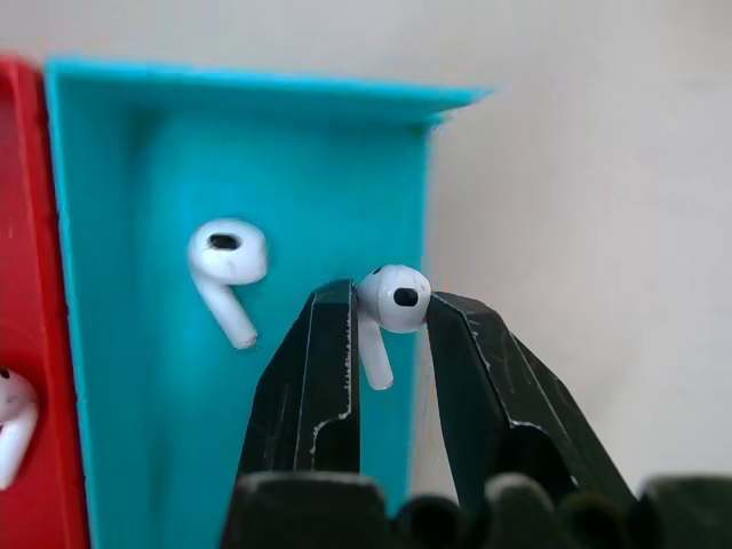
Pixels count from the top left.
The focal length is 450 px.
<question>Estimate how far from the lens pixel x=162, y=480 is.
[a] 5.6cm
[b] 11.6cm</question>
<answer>b</answer>
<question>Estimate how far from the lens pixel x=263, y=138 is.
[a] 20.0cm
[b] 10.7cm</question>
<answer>b</answer>
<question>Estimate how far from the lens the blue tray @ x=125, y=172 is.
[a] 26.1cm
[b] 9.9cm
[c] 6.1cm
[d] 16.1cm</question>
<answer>b</answer>
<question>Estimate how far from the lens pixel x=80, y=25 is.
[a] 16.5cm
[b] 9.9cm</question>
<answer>b</answer>
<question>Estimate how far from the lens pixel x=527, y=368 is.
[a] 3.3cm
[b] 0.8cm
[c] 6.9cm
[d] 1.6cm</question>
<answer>c</answer>
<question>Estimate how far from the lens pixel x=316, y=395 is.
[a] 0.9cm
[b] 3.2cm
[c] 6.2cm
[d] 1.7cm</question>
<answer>c</answer>
